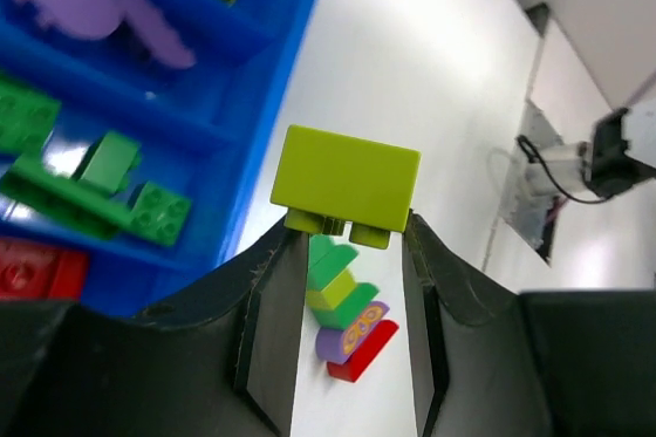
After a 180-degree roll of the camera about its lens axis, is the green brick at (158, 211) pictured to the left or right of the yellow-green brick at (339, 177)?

right

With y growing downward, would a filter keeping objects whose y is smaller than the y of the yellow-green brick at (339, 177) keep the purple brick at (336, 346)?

no

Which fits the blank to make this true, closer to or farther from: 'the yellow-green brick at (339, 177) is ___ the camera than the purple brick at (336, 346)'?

closer to

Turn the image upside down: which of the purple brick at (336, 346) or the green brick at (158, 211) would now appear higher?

the purple brick

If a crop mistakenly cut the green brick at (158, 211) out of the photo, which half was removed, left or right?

left

